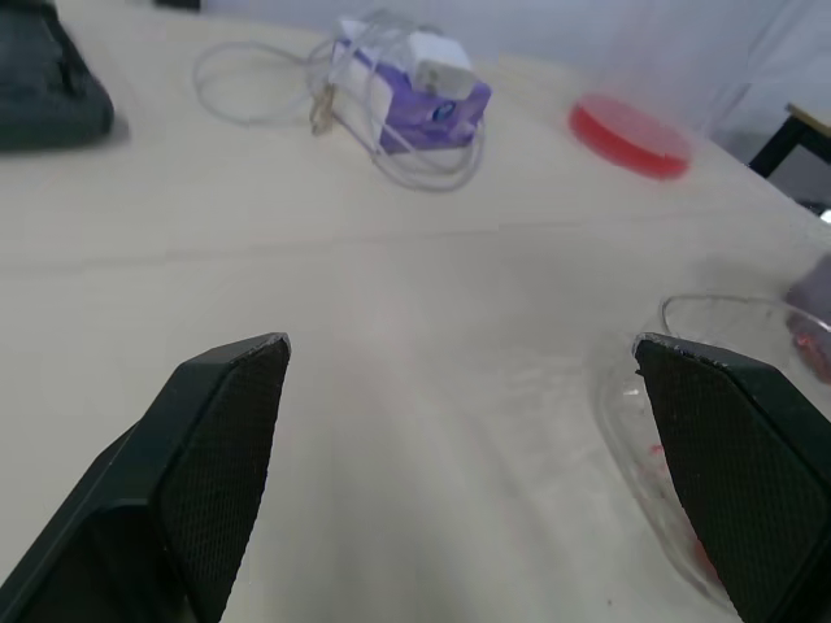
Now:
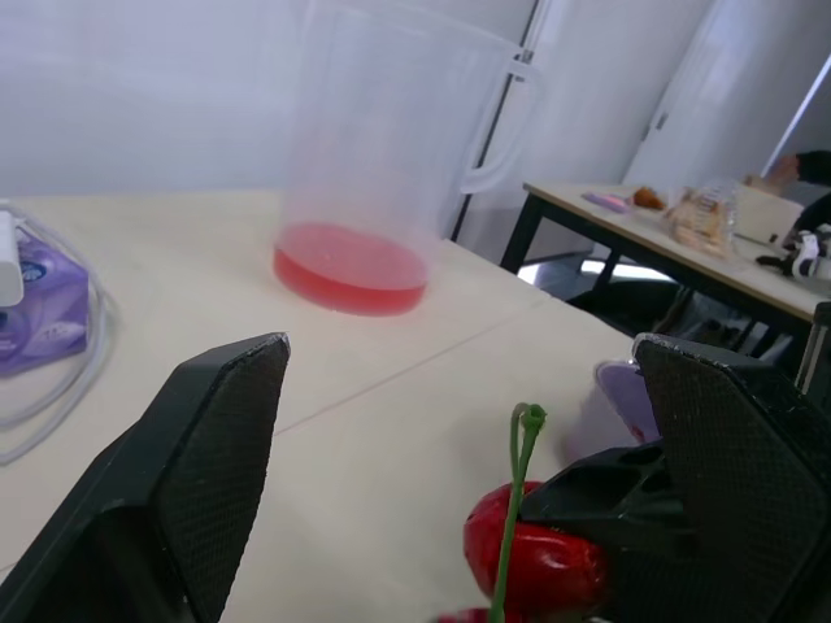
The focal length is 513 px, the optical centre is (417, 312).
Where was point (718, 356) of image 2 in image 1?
on the gripper
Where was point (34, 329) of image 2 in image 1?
[458, 121]
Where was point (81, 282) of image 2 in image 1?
[486, 96]
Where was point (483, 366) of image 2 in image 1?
[728, 230]
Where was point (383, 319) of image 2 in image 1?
[649, 180]
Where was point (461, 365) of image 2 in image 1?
[710, 224]
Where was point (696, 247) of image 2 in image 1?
out of view
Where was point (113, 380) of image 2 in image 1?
[488, 166]
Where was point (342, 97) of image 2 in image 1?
out of view
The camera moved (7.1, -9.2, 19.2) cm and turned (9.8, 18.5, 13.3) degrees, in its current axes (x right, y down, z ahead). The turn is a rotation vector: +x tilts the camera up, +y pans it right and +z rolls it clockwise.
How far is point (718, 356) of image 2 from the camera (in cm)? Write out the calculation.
In image 1: it moves with the camera, so can't triangulate
Depth by eye ≈ 7.8 cm
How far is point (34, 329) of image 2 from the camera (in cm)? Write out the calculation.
In image 1: (458, 121)
Lens distortion: small
Without the rotation = (458, 121) rotated by (-9.8, -18.5, -13.3) degrees = (258, 225)
Disparity in x = 258 - 34 = 224 px
Pixels from centre = 258 - 417 = -159 px
Depth = (focal length * move right - pixels from centre * move ahead) / disparity = (513 * 7.1 - (-159) * 19.2) / 224 = (3642.3 - (-3052.8)) / 224 = 6695.1 / 224 = 29.9 cm
